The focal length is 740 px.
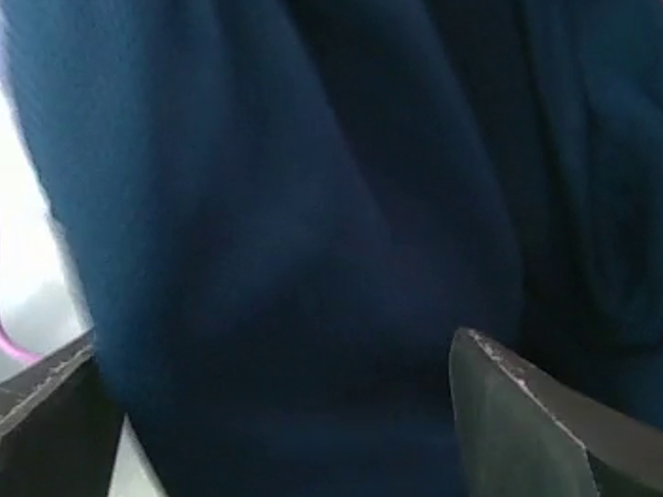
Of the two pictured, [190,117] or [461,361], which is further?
[461,361]

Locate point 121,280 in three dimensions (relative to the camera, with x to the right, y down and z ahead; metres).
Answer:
(-0.035, 0.005, 0.119)

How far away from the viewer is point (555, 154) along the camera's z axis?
1.126 ft

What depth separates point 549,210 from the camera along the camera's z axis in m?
0.347

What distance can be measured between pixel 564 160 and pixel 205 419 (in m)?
0.254

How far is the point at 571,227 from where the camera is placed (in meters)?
0.343

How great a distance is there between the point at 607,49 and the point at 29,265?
1.715 ft

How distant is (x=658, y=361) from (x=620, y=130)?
4.39 inches

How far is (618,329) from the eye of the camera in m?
0.345

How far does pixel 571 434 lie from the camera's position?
8.9cm

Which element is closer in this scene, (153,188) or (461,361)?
(153,188)

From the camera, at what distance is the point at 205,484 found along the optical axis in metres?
0.142

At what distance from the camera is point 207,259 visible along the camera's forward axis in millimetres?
128

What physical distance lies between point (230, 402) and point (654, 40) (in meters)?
0.334

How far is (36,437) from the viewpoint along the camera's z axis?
0.097 metres

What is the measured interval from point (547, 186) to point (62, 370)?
278 millimetres

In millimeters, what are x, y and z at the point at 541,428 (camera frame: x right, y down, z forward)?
(28, 24, 97)

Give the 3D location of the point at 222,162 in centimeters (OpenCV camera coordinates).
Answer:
(-1.9, -1.5, 12.7)

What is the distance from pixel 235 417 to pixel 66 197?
0.053 m

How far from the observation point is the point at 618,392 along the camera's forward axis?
0.352m
